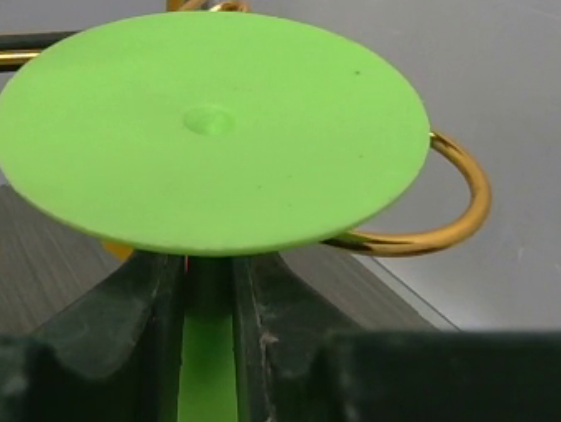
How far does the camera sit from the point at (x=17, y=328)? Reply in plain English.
Estimated at 47.2 cm.
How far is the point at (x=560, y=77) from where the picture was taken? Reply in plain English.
Roughly 38.8 cm from the viewpoint.
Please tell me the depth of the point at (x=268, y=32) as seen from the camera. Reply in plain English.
About 13.4 cm.
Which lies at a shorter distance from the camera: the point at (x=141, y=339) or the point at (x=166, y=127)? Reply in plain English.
Looks like the point at (x=141, y=339).
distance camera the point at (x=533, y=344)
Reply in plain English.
Estimated at 3.6 cm.
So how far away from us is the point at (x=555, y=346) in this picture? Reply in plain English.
3.6 cm or so.
